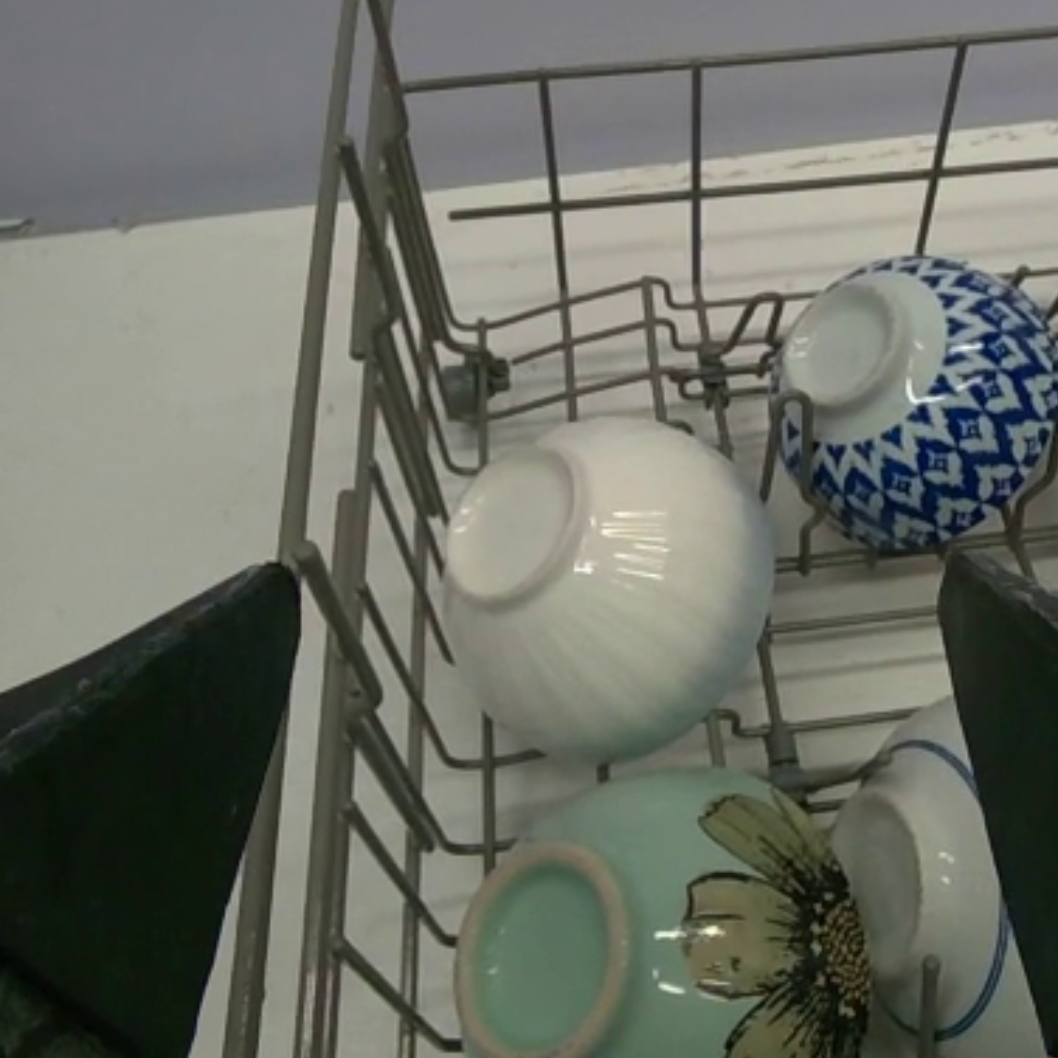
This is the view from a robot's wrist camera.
- width of the white bowl at x=612, y=586: 88 mm
